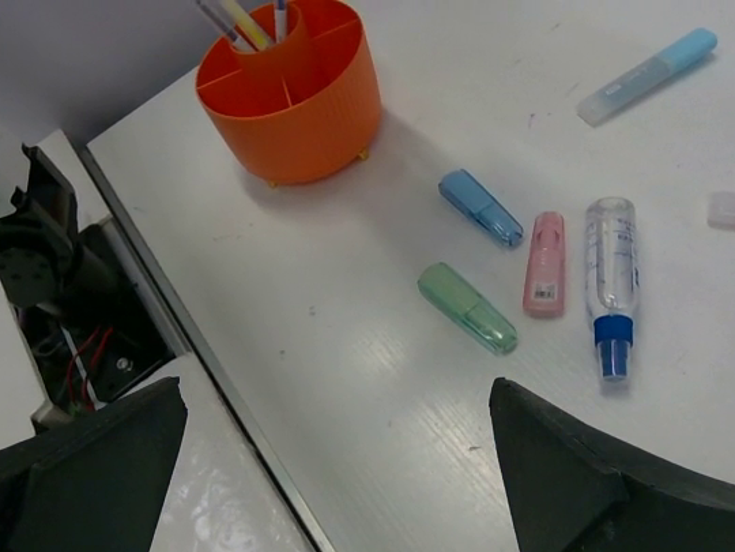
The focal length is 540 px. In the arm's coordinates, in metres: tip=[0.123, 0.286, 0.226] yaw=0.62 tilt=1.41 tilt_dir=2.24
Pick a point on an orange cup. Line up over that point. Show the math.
Orange cup: pixel (294, 108)
Spot straight below the gripper: (450, 524)
Gap right in the image ≈ -0.078 m
Gap up in the image ≈ 0.283 m
Image right, in the arm's axes = (cos(yaw), sin(yaw)) = (cos(0.62), sin(0.62)) = (0.814, 0.581)
Image up, in the arm's axes = (-sin(yaw), cos(yaw)) = (-0.581, 0.814)
Move = gap right × image right + gap up × image up = -0.078 × (0.814, 0.581) + 0.283 × (-0.581, 0.814) = (-0.228, 0.185) m
Target = tip + move = (0.123, 0.286) + (-0.228, 0.185) = (-0.105, 0.471) m
Length of the move = √((-0.228)² + 0.185²) = 0.294 m
Lined up before moving (within 0.02 m)? 0.294 ≥ 0.02, so no
